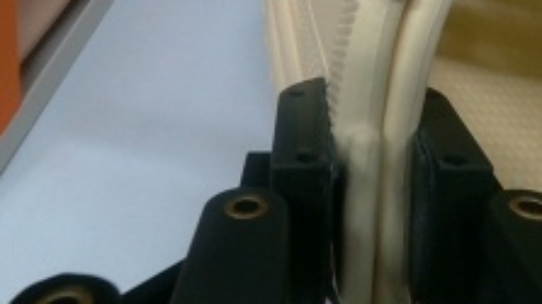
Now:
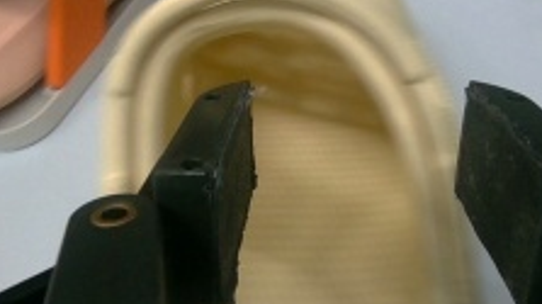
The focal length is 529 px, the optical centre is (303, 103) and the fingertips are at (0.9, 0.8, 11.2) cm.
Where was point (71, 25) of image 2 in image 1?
out of view
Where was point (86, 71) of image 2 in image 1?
[0, 150]
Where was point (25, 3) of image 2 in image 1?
out of view
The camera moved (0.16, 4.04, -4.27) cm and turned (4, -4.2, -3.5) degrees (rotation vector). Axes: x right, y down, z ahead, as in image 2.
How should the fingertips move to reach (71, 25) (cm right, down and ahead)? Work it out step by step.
In image 1: out of view, so can't triangulate
Depth by eye ≈ 23.6 cm
Right of the camera = (x − centre x) × depth / focal length = (71 − 303) × 23.6 / 529 = -10.4 cm
Down from the camera = (y − centre y) × depth / focal length = (25 − 103) × 23.6 / 529 = -3.5 cm
From the fingertips = (right, down, depth) − fingertips = (-10.4, -3.5, 23.6) − (0.9, 0.8, 11.2) = (-11.3, -4.3, 12.4) cm
Between the fingers? no
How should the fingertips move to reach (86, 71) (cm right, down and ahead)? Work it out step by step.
In image 1: (0, 150)
Lens distortion: small
Corrected for the turn = (0, 150) rotated by (-4, 4.2, 3.5) degrees = (44, 168)
Shift in y = 168 − 71 = 97 px
Pixels from centre = 168 − 103 = 65 px
Depth = (focal length × move down − pixels from centre × move ahead) / shift = (529 × 4.04 − 65 × (-4.27)) / 97 = (2137.16 − (-277.55)) / 97 = 2414.71 / 97 = 24.9 cm
Right of the camera = (x − centre x) × depth / focal length = (86 − 303) × 24.9 / 529 = -10.2 cm
Down from the camera = (y − centre y) × depth / focal length = (71 − 103) × 24.9 / 529 = -1.5 cm
From the fingertips = (right, down, depth) − fingertips = (-10.2, -1.5, 24.9) − (0.9, 0.8, 11.2) = (-11.1, -2.3, 13.7) cm
Between the fingers? no
